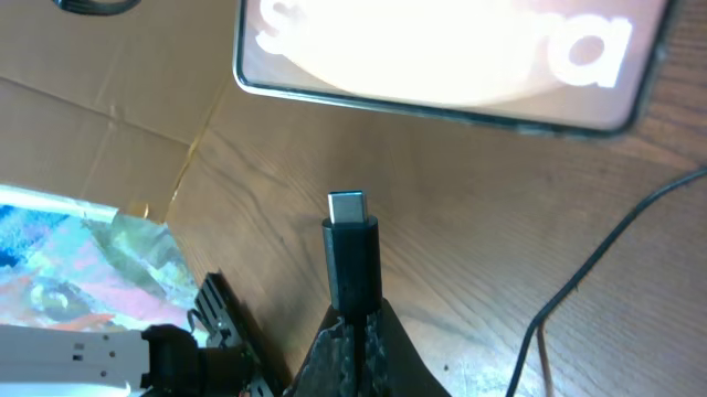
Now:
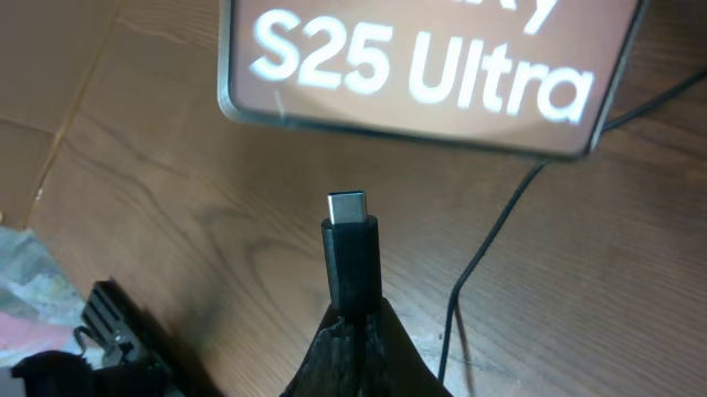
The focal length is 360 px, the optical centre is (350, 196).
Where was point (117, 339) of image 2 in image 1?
[219, 324]
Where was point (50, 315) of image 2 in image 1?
[174, 297]
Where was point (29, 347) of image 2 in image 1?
[157, 321]
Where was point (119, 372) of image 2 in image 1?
[218, 353]
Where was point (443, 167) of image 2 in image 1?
[535, 191]
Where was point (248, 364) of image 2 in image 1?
hidden
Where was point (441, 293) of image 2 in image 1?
[523, 325]
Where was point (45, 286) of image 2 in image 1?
[172, 272]
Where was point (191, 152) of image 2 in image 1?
[292, 165]
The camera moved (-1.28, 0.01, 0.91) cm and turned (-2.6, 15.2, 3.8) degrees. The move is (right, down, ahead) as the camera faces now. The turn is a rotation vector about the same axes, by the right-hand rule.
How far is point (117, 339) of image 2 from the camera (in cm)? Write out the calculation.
Same point in image 1: (219, 324)
Lens distortion: small
Corrected for the turn = (219, 324) rotated by (2.6, -15.2, -3.8) degrees = (110, 336)
Disparity in x = 110 − 117 = -7 px, too small to triangulate
Estimated depth ≈ 46.0 cm
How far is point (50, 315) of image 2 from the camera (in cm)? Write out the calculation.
Same point in image 1: (174, 297)
Lens distortion: small
Corrected for the turn = (174, 297) rotated by (2.6, -15.2, -3.8) degrees = (47, 314)
Disparity in x = 47 − 50 = -3 px, too small to triangulate
Estimated depth ≈ 84.9 cm
